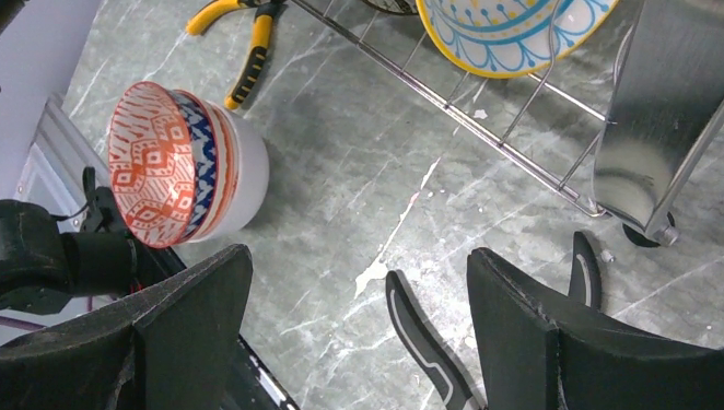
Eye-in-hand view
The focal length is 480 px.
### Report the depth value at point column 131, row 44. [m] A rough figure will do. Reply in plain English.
The z-distance from the camera to point column 131, row 44 is 0.54 m.

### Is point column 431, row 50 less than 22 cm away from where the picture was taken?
no

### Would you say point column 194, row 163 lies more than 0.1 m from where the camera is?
yes

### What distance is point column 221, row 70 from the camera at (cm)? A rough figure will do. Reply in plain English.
Seen from the camera, point column 221, row 70 lies at a depth of 44 cm.

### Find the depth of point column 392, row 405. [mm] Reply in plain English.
The estimated depth of point column 392, row 405 from the camera is 321 mm.

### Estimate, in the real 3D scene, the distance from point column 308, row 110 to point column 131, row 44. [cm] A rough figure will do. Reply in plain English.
The segment joining point column 308, row 110 and point column 131, row 44 has a length of 29 cm.

